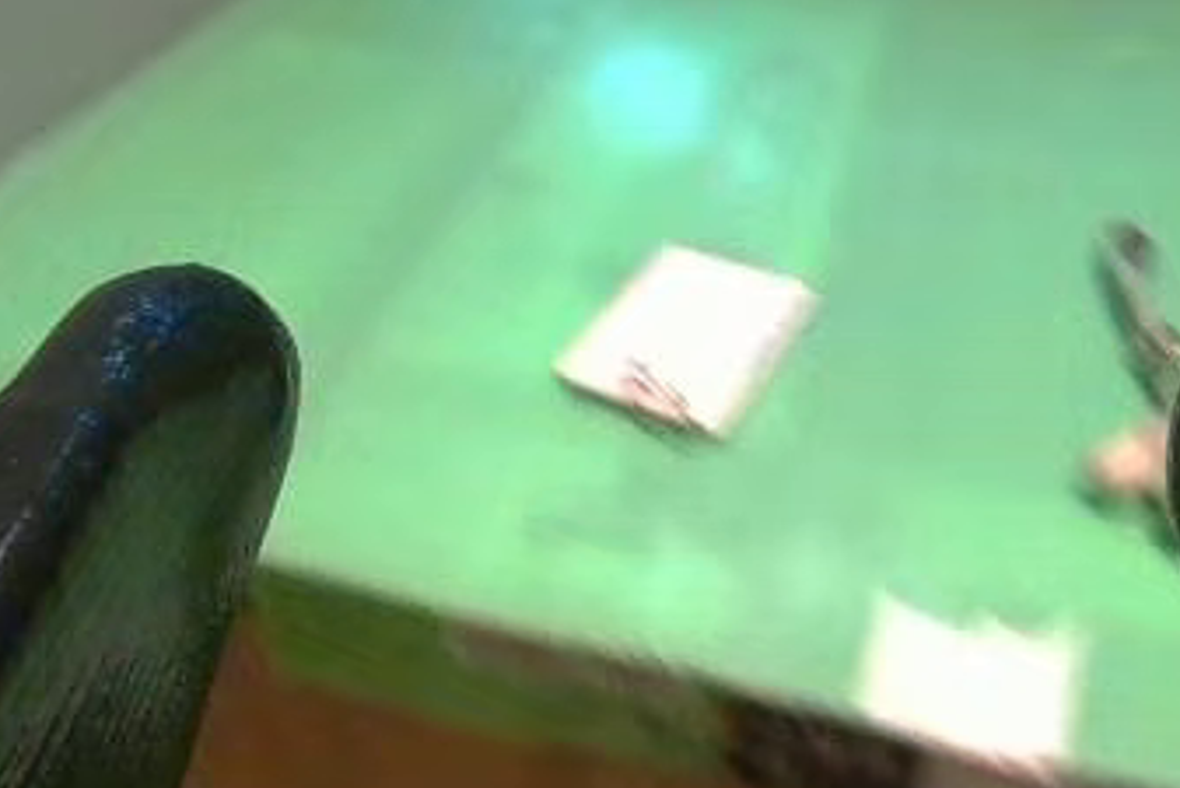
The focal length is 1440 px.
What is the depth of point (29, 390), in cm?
8.0
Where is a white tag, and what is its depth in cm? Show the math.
Pixel: (992, 691)
Opposite edges: (864, 666), (1073, 709)
Size in pixels = sqrt((1073 - 864)^2 + (709 - 666)^2) = 213 px
True size ≈ 4.7 cm
Distance = focal length * true size / size in pixels = 1440 * 4.7 / 213 = 31.8 cm
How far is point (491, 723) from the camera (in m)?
0.378
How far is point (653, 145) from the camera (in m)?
0.529
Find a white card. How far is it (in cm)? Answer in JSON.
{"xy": [681, 351], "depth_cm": 42.4}
